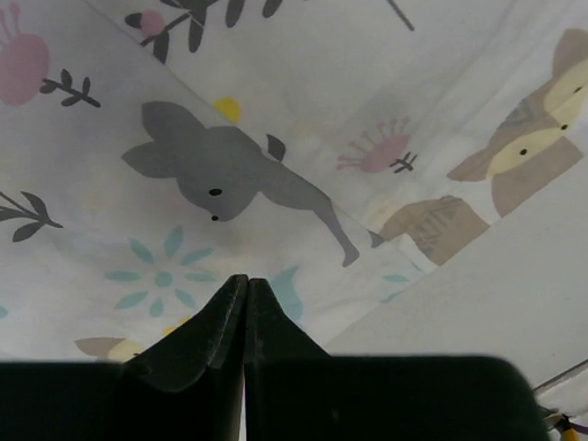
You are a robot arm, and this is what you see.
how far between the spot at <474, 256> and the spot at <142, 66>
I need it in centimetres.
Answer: 15.5cm
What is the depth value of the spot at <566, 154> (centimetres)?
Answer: 16.7cm
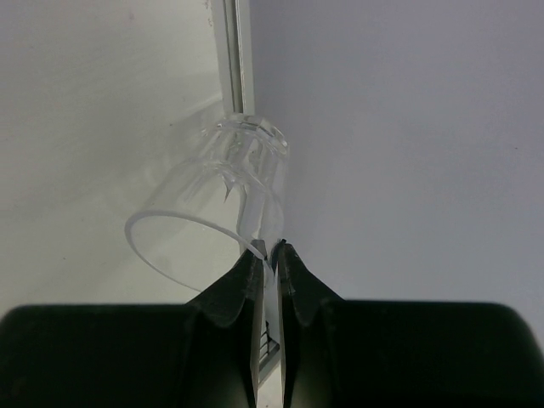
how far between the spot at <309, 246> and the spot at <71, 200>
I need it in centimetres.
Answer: 20.4cm
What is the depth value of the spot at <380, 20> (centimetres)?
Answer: 17.1cm
